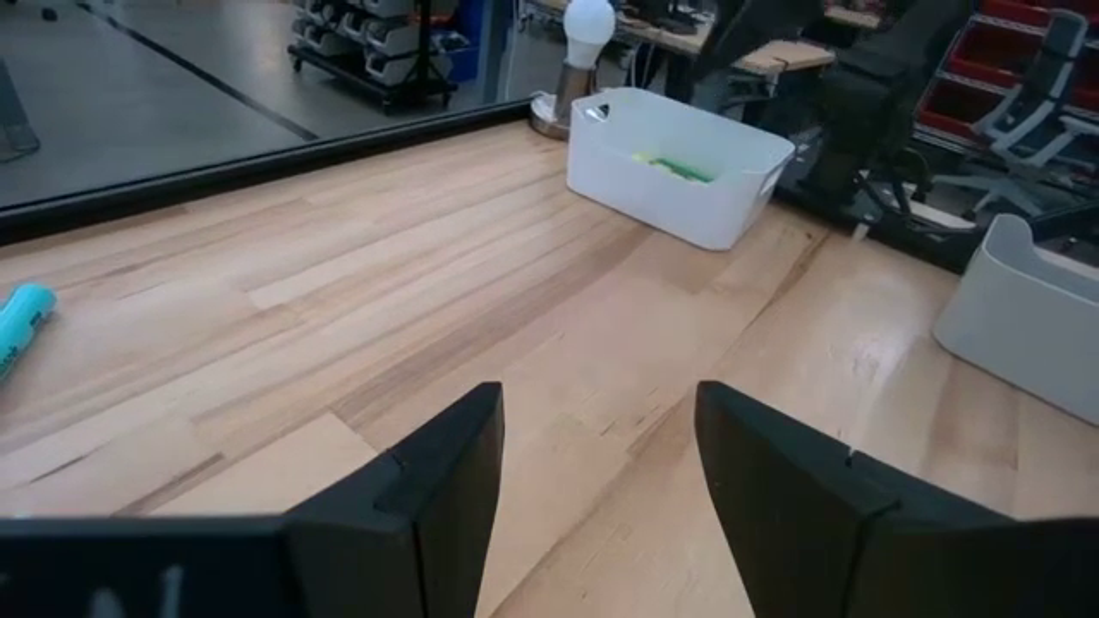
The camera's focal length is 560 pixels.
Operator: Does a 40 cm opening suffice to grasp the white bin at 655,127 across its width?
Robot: Yes.
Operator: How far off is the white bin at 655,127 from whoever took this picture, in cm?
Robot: 61.3 cm, roughly.
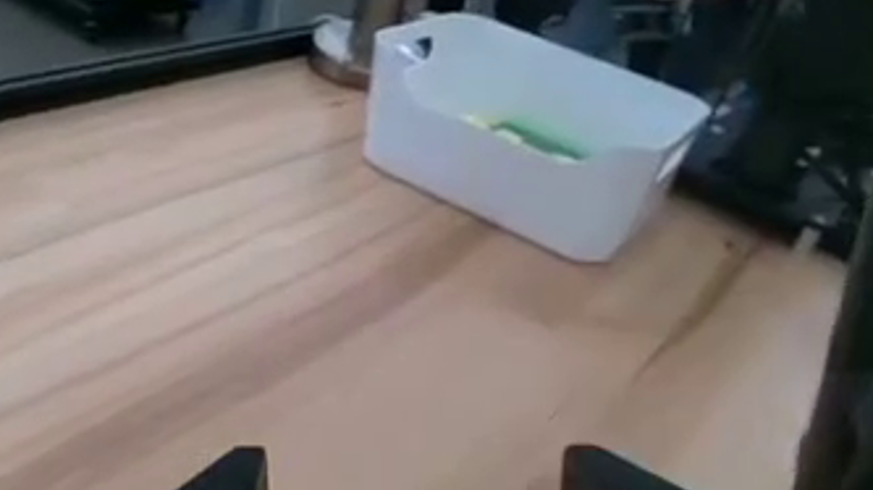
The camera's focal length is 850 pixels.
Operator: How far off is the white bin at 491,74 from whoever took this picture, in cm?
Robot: 61.9 cm, roughly.
